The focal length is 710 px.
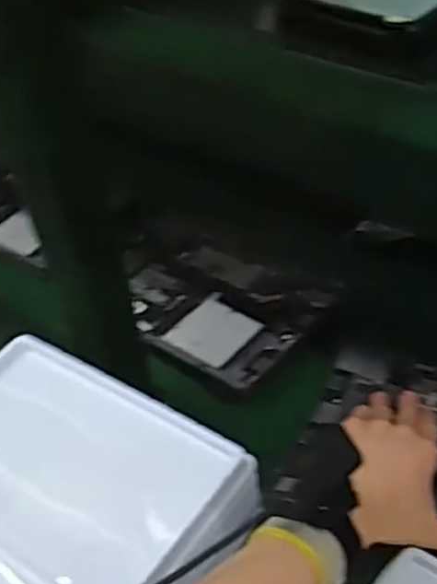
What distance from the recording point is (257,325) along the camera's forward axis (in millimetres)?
721

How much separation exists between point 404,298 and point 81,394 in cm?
35.7

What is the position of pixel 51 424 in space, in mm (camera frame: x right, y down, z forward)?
(-134, 107, 566)

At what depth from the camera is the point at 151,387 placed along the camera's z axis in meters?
0.674

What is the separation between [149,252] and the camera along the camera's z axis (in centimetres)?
82.8

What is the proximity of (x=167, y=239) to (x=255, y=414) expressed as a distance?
0.283 meters

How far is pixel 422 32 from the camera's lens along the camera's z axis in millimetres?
1116

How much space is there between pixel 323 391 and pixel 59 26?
667 mm

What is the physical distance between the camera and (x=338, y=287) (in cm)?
76.2

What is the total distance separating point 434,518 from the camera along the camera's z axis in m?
0.511

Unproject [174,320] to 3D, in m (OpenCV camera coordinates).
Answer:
(-0.044, 0.032, 0.736)

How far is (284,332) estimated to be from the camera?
0.704 metres

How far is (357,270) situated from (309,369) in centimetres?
17.7

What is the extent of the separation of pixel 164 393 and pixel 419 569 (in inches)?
11.19

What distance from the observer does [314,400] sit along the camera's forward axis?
0.637 m

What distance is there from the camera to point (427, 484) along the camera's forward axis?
0.513 m

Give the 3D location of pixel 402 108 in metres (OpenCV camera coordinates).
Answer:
(0.279, -0.267, 1.143)
